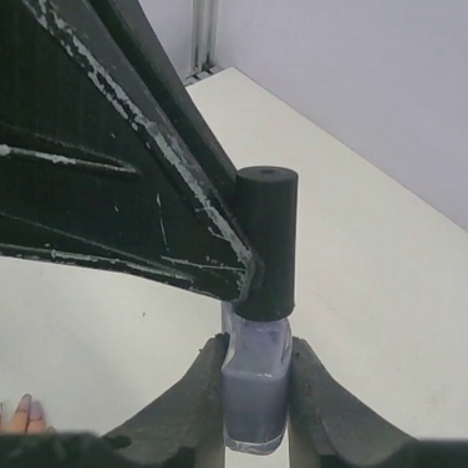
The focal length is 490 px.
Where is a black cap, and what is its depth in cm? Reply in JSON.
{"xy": [265, 198], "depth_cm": 10.9}
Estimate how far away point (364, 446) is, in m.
0.07
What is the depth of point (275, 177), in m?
0.11
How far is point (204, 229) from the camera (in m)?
0.10
